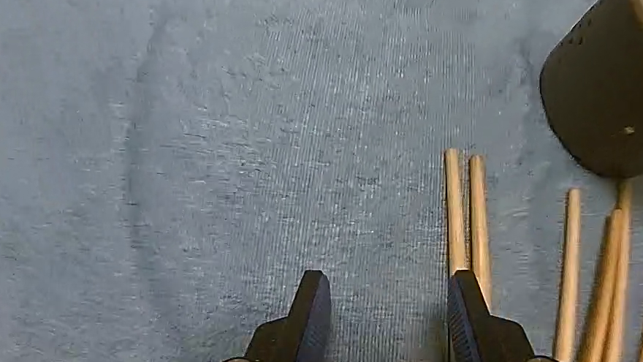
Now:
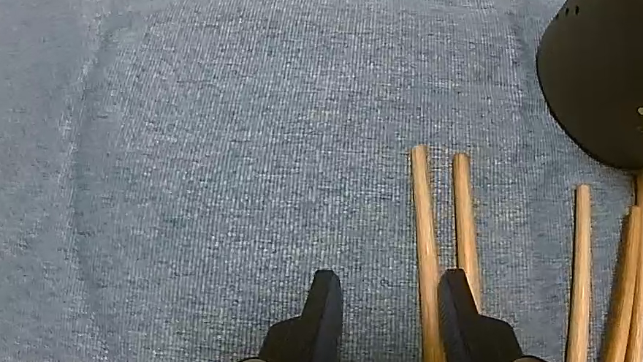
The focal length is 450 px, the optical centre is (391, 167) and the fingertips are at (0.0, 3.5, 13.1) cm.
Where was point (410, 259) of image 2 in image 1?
[431, 241]
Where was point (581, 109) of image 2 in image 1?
[577, 124]
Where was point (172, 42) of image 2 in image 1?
[223, 37]
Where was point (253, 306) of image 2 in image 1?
[298, 275]
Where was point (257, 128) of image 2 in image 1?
[302, 121]
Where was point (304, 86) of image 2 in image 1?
[343, 88]
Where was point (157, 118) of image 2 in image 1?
[210, 105]
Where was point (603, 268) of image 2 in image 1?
[588, 260]
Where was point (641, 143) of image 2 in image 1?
[624, 156]
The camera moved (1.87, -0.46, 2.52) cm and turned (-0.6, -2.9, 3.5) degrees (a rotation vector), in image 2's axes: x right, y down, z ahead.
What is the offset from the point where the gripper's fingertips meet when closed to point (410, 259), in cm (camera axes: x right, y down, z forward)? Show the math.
In image 1: (431, 241)
Lens distortion: small
Without the rotation = (431, 241) rotated by (0.6, 2.9, -3.5) degrees = (458, 233)
Disparity in x = 458 - 410 = 48 px
Pixels from centre = 458 - 391 = 67 px
Depth = (focal length · move right - pixels from centre · move ahead) / disparity = (450 · 1.87 - 67 · 2.52) / 48 = (841.5 - 168.84) / 48 = 672.66 / 48 = 14.0 cm
Right of the camera = (x - centre x) · depth / focal length = (410 - 391) · 14.0 / 450 = 0.6 cm
Down from the camera = (y - centre y) · depth / focal length = (259 - 167) · 14.0 / 450 = 2.9 cm
Offset = (right, down, depth) - fingertips = (0.6, 2.9, 14.0) - (0.0, 3.5, 13.1) = (0.6, -0.6, 0.9) cm
Would closing now pinch that exact spot? maybe
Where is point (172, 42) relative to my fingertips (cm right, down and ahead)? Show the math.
In image 1: (223, 37)
Lens distortion: too large to triangulate
Estimated depth ≈ 15.3 cm
Right of the camera ≈ -8.4 cm
Down from the camera ≈ -4.8 cm
Offset = (right, down, depth) - fingertips = (-8.4, -4.8, 15.3) - (0.0, 3.5, 13.1) = (-8.4, -8.3, 2.2) cm
Would closing now pinch that exact spot? no
